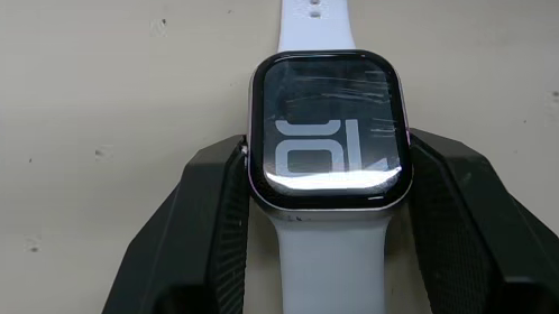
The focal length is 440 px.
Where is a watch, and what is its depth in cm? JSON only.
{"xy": [329, 139], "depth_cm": 8.9}
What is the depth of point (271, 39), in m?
0.133
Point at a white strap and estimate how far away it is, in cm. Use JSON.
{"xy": [313, 14], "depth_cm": 12.5}
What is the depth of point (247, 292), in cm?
9.3
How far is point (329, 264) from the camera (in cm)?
8.5
